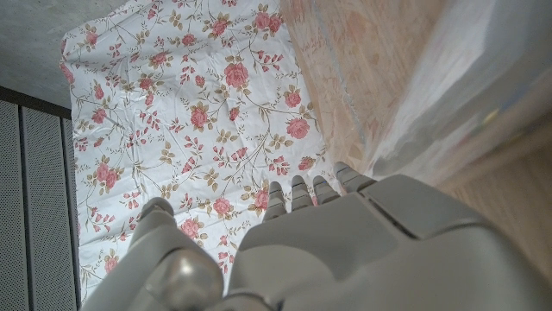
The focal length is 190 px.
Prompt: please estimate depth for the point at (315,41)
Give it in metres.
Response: 0.364 meters

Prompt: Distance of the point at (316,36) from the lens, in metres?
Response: 0.350 meters

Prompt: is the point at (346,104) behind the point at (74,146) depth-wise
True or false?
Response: false

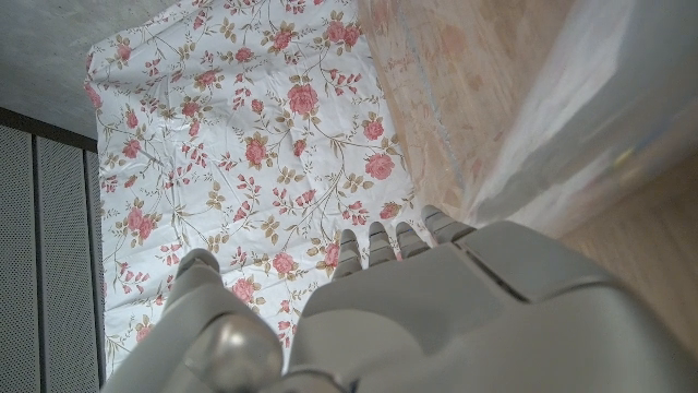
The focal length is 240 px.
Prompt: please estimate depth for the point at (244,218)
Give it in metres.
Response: 0.635 meters

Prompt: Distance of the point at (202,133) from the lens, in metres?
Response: 0.682 meters

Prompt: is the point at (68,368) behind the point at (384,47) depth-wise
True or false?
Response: true

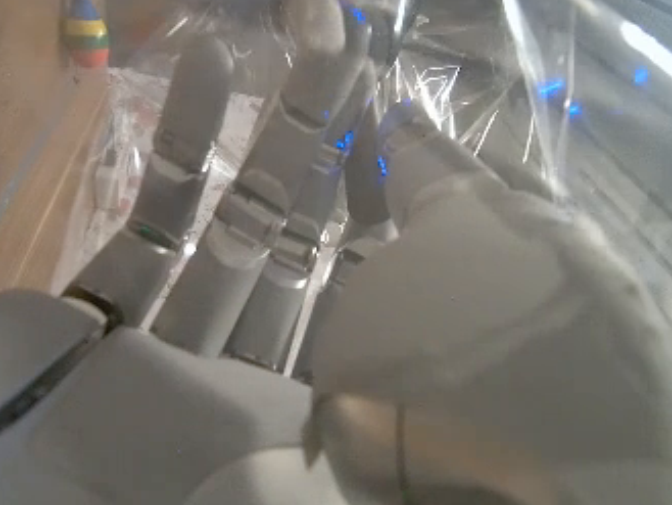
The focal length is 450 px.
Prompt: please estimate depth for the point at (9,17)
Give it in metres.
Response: 0.430 meters

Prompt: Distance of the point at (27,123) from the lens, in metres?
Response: 0.500 meters

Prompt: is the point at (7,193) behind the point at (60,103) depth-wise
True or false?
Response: false

